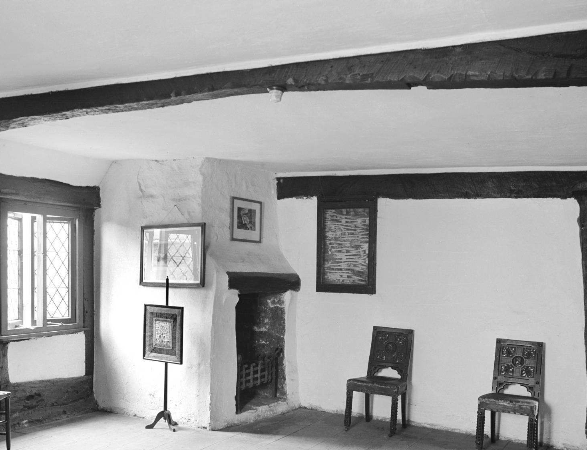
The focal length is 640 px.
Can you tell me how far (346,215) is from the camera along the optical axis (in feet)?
20.1

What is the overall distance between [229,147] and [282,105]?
4.79ft

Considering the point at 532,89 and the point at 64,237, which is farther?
the point at 64,237

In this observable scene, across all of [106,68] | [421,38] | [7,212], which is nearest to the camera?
[421,38]

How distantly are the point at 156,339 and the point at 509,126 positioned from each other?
331cm

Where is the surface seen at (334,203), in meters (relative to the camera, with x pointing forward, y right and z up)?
(6.16, 0.39, 0.20)

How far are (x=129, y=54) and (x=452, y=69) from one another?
4.41ft

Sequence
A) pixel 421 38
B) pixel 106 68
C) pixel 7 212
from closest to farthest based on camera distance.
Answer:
pixel 421 38 < pixel 106 68 < pixel 7 212

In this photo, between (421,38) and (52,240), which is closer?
(421,38)

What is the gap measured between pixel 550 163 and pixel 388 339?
2.00m

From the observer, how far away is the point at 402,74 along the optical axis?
2540 mm

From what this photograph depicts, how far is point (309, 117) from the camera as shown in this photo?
3.85m

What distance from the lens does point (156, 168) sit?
5.76 meters

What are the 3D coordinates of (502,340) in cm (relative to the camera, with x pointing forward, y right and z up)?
(532, 172, -95)

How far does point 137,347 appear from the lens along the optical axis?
5.73m

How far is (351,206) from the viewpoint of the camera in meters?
6.09

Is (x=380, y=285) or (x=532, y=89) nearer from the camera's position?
(x=532, y=89)

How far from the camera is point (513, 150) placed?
15.4ft

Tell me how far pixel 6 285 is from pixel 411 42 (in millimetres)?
4076

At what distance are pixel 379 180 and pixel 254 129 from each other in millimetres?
1996

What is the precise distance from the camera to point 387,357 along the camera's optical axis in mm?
5682

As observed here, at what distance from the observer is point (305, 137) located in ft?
14.6

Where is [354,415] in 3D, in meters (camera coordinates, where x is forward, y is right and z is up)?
(5.99, 0.57, -1.78)
